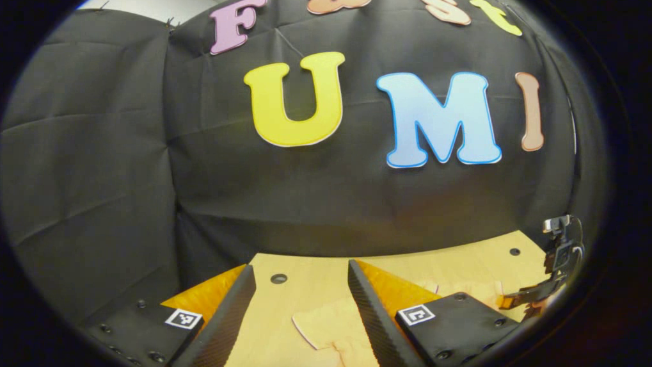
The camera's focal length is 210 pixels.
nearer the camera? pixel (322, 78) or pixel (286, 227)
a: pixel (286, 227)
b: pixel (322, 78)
b
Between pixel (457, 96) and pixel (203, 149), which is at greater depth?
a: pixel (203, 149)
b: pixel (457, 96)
a
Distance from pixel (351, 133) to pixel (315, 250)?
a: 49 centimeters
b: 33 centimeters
a
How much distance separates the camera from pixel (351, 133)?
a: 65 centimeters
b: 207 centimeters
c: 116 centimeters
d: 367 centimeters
a
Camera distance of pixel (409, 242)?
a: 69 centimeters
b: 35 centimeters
a
